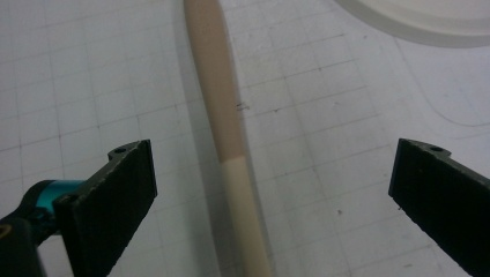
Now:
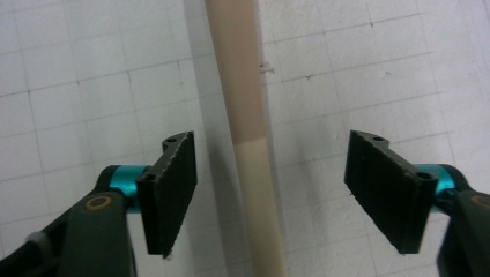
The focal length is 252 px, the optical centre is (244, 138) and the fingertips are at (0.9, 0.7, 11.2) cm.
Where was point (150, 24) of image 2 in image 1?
[154, 80]
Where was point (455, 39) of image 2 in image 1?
[383, 76]
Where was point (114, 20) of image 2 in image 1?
[127, 79]
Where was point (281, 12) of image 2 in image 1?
[251, 65]
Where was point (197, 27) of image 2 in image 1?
[189, 80]
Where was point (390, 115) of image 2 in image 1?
[343, 135]
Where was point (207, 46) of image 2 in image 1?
[197, 93]
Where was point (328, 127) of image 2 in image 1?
[295, 147]
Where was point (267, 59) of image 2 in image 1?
[243, 99]
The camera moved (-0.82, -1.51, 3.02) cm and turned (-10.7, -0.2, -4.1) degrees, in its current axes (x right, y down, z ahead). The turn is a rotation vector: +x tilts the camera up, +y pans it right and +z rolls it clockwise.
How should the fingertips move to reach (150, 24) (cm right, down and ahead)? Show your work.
Same point in image 1: (154, 80)
Lens distortion: small
Without the rotation = (154, 80) rotated by (10.7, 0.2, 4.1) degrees = (155, 21)
Parallax in x = 155 - 150 = 5 px, too small to triangulate
Estimated depth: about 11.9 cm
Right of the camera = (x - centre x) * depth / focal length = (150 - 244) * 11.9 / 252 = -4.4 cm
Down from the camera = (y - centre y) * depth / focal length = (24 - 138) * 11.9 / 252 = -5.4 cm
Offset = (right, down, depth) - fingertips = (-4.4, -5.4, 11.9) - (0.9, 0.7, 11.2) = (-5.3, -6.1, 0.7) cm
Would the fingertips close on that exact spot? no
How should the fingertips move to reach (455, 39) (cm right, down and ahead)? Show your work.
Same point in image 1: (383, 76)
Lens distortion: small
Without the rotation = (383, 76) rotated by (10.7, 0.2, 4.1) degrees = (399, 34)
Parallax in x = 399 - 455 = -56 px
Pixels from centre = 399 - 244 = 155 px
Depth = (focal length * move right - pixels from centre * move ahead) / parallax = (252 * (-0.82) - 155 * 3.02) / (-56) = (-206.64 - 468.1) / (-56) = -674.74 / (-56) = 12.0 cm
Right of the camera = (x - centre x) * depth / focal length = (455 - 244) * 12.0 / 252 = 10.0 cm
Down from the camera = (y - centre y) * depth / focal length = (39 - 138) * 12.0 / 252 = -4.7 cm
Offset = (right, down, depth) - fingertips = (10.0, -4.7, 12.0) - (0.9, 0.7, 11.2) = (9.1, -5.4, 0.8) cm
Would the fingertips close on that exact spot? no
